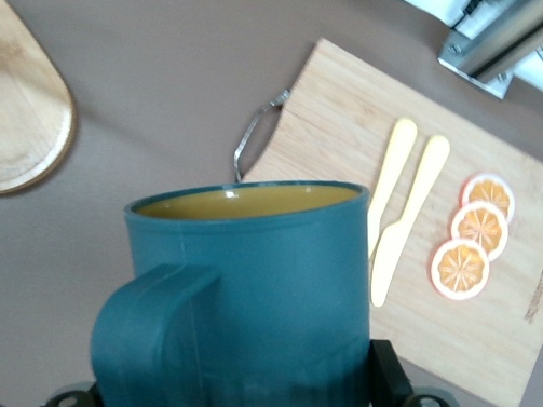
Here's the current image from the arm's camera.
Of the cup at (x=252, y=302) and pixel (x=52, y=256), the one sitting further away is pixel (x=52, y=256).
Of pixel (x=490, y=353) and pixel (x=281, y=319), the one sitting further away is pixel (x=490, y=353).
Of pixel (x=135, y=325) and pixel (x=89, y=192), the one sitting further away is pixel (x=89, y=192).
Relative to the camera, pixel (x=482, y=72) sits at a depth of 16.3 inches.
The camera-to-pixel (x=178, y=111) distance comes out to 15.8 inches.
